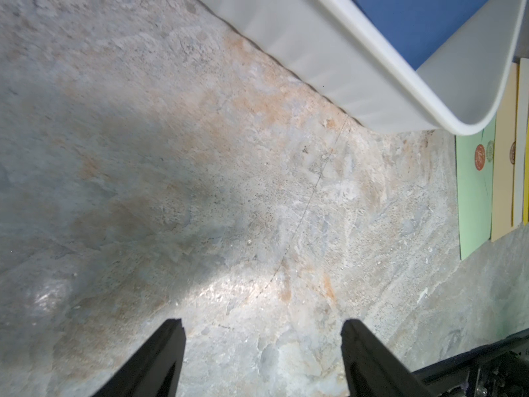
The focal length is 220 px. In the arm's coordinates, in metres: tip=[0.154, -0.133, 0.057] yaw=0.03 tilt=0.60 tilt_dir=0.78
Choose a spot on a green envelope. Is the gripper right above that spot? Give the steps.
Green envelope: pixel (474, 146)
Spot straight below the gripper: (226, 281)
Offset right in the picture ~ 0.307 m
Offset up in the picture ~ 0.099 m
Picture right, in the arm's axes = (cos(yaw), sin(yaw)) = (cos(0.03), sin(0.03)) = (1.000, 0.030)
Picture up, in the arm's axes = (-sin(yaw), cos(yaw)) = (-0.030, 1.000)
Move = offset right * picture right + offset up * picture up = 0.307 * (1.000, 0.030) + 0.099 * (-0.030, 1.000) = (0.304, 0.108) m
Goal = tip + move = (0.154, -0.133) + (0.304, 0.108) = (0.458, -0.025) m
Distance to move = sqrt(0.304**2 + 0.108**2) = 0.323 m
Lined up (within 0.02 m)? 0.323 >= 0.02, so no
